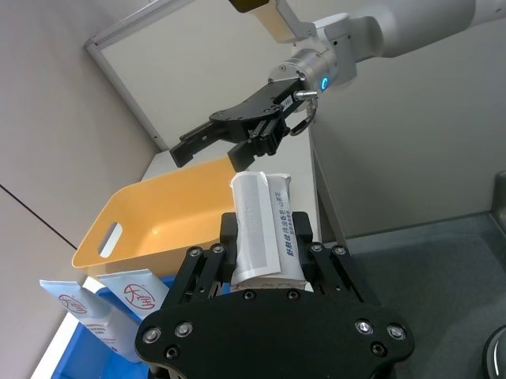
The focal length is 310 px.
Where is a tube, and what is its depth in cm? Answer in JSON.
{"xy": [104, 320], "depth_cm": 41.7}
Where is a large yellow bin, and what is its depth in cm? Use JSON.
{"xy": [168, 213], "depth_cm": 58.5}
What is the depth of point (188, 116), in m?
0.971
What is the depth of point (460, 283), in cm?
112.4
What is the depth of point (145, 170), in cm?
101.9
